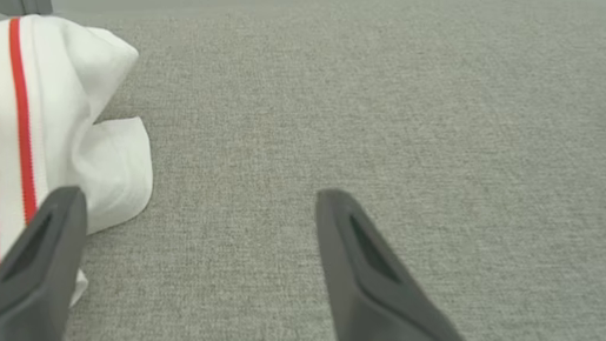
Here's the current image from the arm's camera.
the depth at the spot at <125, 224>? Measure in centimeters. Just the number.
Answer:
21.5
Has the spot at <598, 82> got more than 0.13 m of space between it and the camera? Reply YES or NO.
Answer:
YES.
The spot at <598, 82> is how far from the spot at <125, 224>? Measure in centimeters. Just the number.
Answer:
25.1
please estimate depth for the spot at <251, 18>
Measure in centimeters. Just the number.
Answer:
37.4
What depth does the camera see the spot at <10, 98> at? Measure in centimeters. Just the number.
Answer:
17.0
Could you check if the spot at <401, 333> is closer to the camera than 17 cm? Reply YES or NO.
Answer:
YES.
